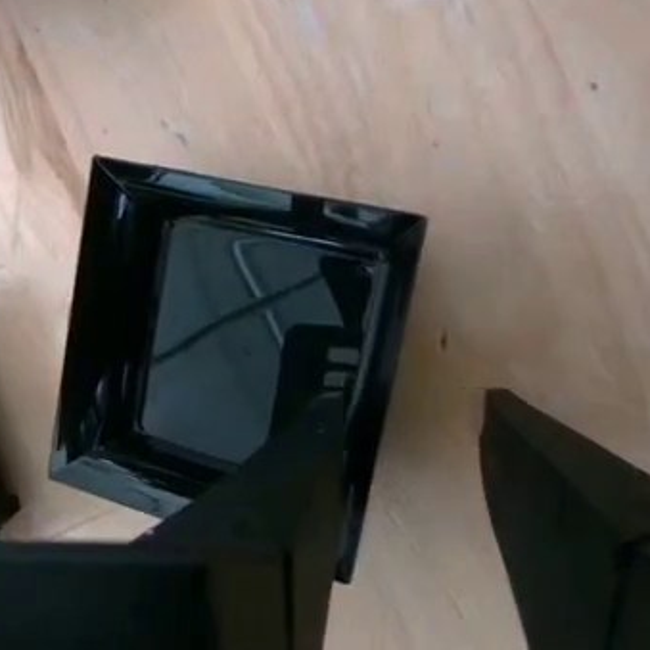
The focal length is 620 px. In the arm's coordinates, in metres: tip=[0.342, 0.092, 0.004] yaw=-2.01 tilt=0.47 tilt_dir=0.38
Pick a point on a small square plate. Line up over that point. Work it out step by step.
Small square plate: pixel (231, 344)
Going straight down, the gripper lands at: (413, 407)
Gap right in the picture ~ -0.032 m
Gap up in the picture ~ 0.012 m
Picture right, in the arm's axes = (cos(yaw), sin(yaw)) = (cos(-2.01), sin(-2.01)) = (-0.425, -0.905)
Picture up, in the arm's axes = (-sin(yaw), cos(yaw)) = (0.905, -0.425)
Move = gap right * picture right + gap up * picture up = -0.032 * (-0.425, -0.905) + 0.012 * (0.905, -0.425) = (0.024, 0.024) m
Goal = tip + move = (0.342, 0.092) + (0.024, 0.024) = (0.366, 0.116) m
Distance to move = sqrt(0.024**2 + 0.024**2) = 0.034 m
Lined up to begin with (within 0.02 m)? 0.034 >= 0.02, so no
